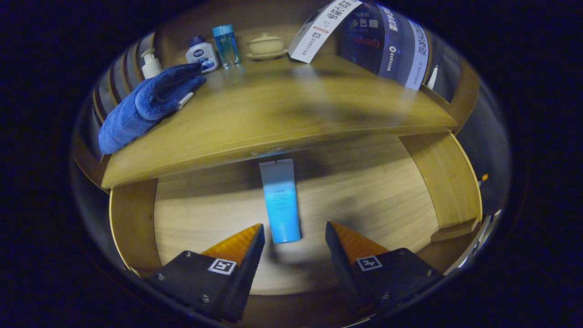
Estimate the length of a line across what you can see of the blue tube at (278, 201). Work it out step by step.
Physical size ≈ 3.5 cm
Edges: (265, 203), (296, 199)
Size in pixels = sqrt((296 - 265)^2 + (203 - 199)^2) = 31 px
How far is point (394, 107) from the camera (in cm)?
10.8
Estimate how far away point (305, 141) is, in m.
0.09
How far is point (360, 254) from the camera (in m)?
0.08
